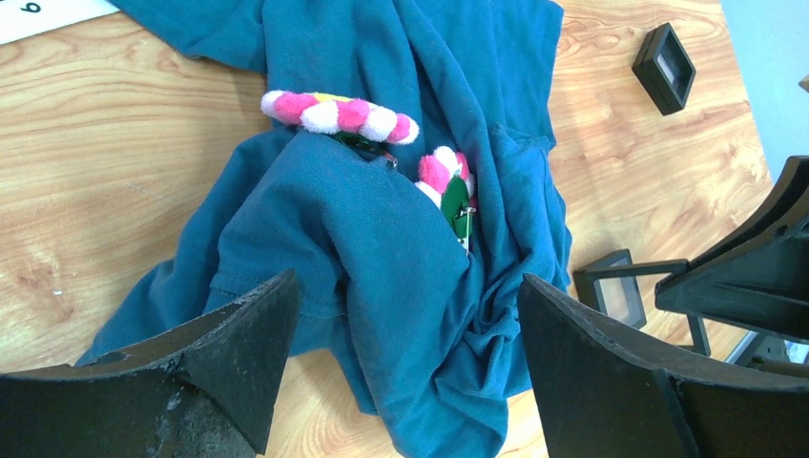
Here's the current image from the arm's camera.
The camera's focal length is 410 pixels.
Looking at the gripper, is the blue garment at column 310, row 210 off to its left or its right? left
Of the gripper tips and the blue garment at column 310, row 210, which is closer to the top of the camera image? the blue garment at column 310, row 210
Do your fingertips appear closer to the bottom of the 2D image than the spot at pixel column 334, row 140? yes
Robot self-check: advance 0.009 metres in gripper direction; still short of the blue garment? yes
